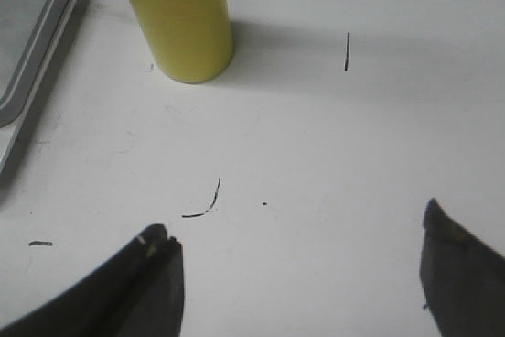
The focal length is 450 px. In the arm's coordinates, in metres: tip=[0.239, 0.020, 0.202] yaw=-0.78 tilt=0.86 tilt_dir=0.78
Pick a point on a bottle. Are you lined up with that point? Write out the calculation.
Bottle: pixel (175, 0)
Spot straight below the gripper: (298, 325)
Gap right in the picture ≈ -0.070 m
Gap up in the picture ≈ 0.170 m
Picture right, in the arm's axes = (cos(yaw), sin(yaw)) = (cos(-0.78), sin(-0.78)) = (0.711, -0.703)
Picture up, in the arm's axes = (-sin(yaw), cos(yaw)) = (0.703, 0.711)
Move = gap right × picture right + gap up × picture up = -0.070 × (0.711, -0.703) + 0.170 × (0.703, 0.711) = (0.070, 0.170) m
Goal = tip + move = (0.239, 0.020) + (0.070, 0.170) = (0.309, 0.190) m
Length of the move = √(0.070² + 0.170²) = 0.184 m
Lined up (within 0.02 m)? 0.184 ≥ 0.02, so no
